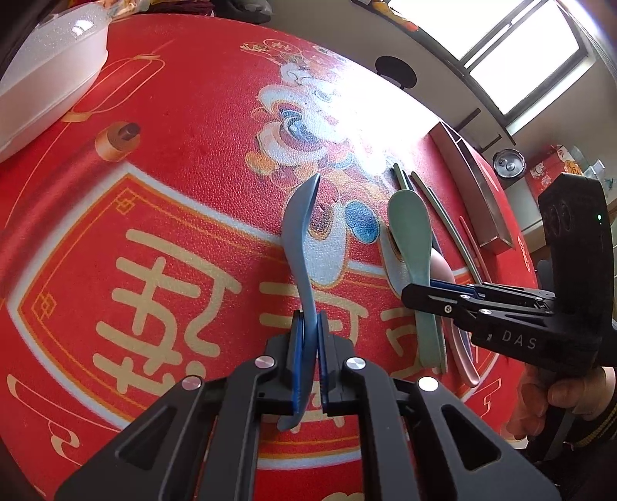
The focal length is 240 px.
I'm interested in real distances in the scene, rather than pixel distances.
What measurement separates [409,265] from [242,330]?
0.132 m

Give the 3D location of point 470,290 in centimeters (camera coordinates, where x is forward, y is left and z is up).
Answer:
(14.1, -11.8, -2.4)

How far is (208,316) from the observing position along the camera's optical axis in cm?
11.2

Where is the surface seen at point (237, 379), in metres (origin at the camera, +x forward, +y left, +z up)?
(0.071, 0.023, -0.042)

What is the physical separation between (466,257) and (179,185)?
30.4cm

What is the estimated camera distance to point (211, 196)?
13.9 cm

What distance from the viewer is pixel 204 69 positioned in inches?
7.54

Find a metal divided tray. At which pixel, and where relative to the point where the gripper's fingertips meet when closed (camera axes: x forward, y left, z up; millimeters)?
[474, 185], offset (168, -269, 149)

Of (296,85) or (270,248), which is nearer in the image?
(270,248)

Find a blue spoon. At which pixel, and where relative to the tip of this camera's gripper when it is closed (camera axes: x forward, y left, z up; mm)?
[299,231], offset (0, 4, 49)

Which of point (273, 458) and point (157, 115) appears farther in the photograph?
point (157, 115)

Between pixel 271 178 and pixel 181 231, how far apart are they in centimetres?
7.6

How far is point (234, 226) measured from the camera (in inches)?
5.44

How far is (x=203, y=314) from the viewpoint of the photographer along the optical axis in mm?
111

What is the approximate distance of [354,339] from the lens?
14.3 centimetres

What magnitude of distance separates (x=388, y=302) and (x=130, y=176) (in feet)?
0.662

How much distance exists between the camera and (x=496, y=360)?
0.215 m

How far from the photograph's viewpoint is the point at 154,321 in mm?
98

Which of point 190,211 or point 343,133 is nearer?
point 190,211
